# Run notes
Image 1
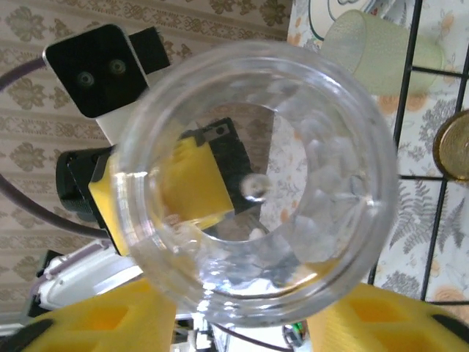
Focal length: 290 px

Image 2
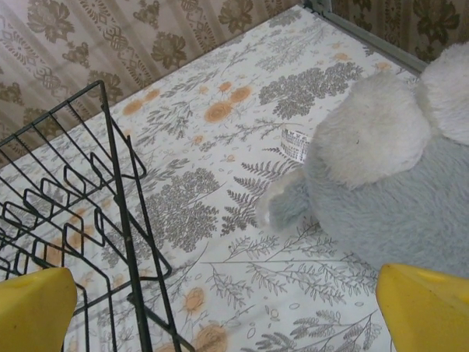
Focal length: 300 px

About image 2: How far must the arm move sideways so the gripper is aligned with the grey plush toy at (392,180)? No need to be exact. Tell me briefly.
Around 92 mm right.
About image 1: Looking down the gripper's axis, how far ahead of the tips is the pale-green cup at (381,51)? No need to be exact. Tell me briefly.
Close to 220 mm.
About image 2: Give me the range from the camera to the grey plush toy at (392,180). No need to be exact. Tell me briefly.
About 164 mm from the camera.
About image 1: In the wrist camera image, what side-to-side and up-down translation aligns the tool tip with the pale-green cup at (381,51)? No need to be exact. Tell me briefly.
137 mm right and 65 mm up.
